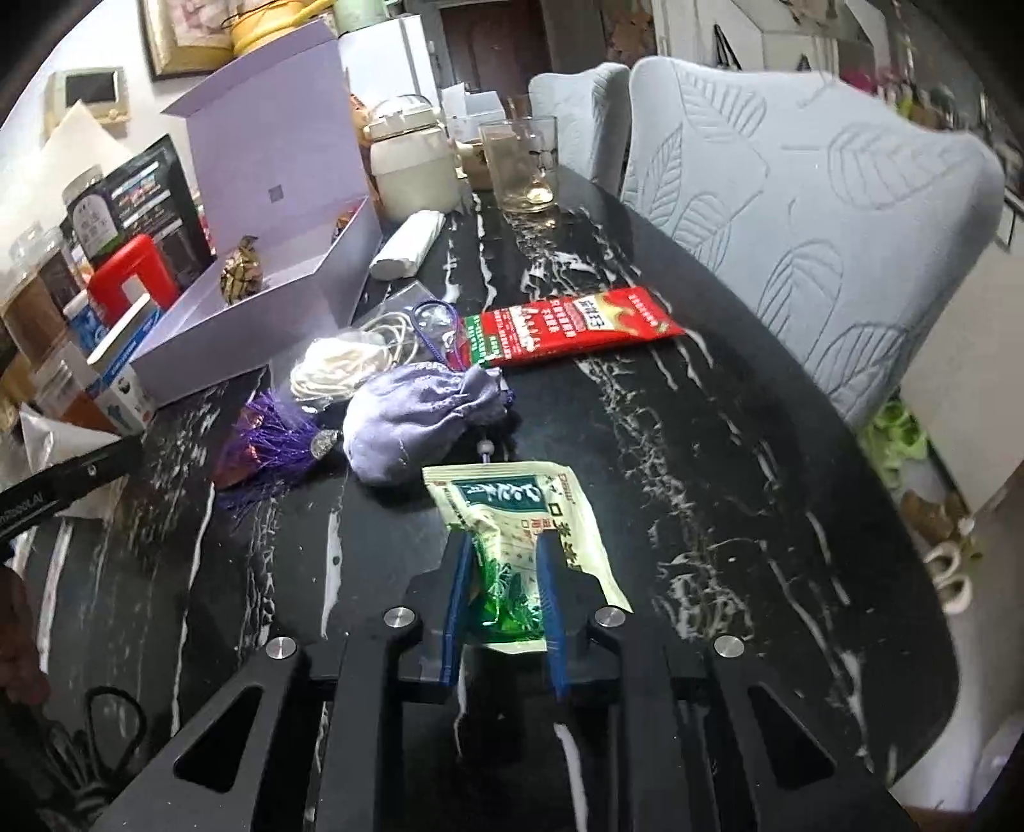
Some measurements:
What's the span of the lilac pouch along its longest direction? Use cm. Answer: 7.1 centimetres
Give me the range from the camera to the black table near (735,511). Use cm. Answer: 14.0 centimetres
